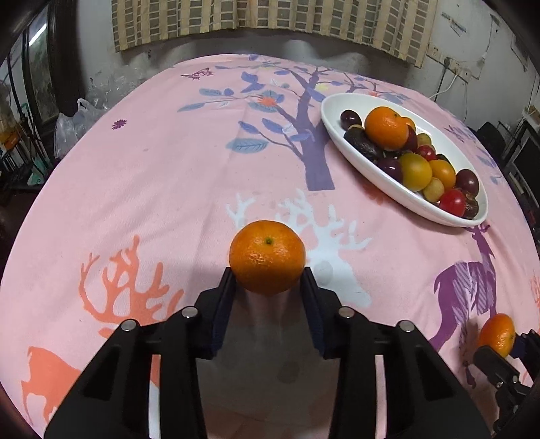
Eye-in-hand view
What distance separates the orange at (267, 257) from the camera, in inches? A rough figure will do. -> 4 in
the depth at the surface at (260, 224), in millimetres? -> 117 mm
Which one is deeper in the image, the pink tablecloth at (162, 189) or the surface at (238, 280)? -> The pink tablecloth at (162, 189)
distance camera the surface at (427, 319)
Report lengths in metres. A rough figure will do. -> 0.11 m
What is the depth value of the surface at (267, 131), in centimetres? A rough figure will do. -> 22 cm
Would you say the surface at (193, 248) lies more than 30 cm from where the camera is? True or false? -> False
